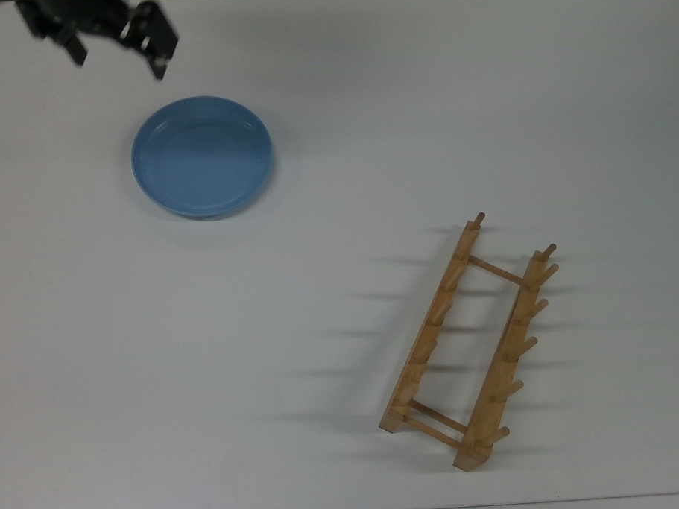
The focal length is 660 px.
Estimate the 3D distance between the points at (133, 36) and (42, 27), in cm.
10.0
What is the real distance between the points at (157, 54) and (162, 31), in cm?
2.7
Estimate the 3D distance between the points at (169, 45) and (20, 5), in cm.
14.4
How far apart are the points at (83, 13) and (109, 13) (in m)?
0.032
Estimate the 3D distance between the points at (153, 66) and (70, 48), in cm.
9.3
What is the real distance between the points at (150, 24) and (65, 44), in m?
0.130
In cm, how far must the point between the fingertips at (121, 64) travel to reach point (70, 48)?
5.4
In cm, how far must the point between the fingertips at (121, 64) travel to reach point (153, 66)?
5.5
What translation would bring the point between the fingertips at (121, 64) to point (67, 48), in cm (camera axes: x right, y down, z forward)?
-4.8, -1.0, -2.9
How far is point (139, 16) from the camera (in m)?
0.626
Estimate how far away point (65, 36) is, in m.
0.667
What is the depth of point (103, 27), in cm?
63.7
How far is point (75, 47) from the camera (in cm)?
71.3
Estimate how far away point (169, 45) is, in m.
0.668
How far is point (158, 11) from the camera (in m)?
0.635
